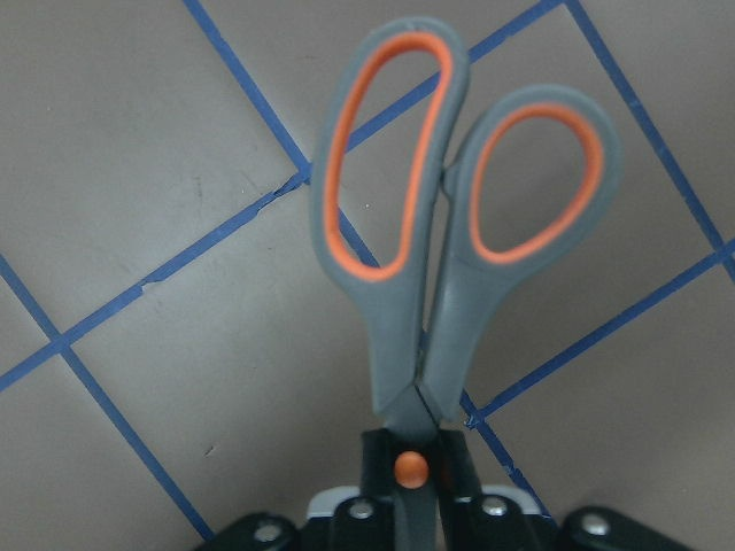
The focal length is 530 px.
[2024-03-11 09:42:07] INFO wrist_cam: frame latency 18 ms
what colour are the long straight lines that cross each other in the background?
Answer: the lines are blue.
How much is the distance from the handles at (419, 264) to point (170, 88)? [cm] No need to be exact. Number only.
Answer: 34
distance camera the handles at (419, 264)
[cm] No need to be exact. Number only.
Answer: 14
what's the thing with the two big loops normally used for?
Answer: it's normally used for cutting things like paper or fabric.
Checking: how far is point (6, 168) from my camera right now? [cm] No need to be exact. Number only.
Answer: 41
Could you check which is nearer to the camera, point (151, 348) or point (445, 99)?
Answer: point (445, 99)
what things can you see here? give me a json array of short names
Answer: ["scissors", "gripper", "floor"]
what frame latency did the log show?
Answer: the log showed a frame latency of 18 ms.
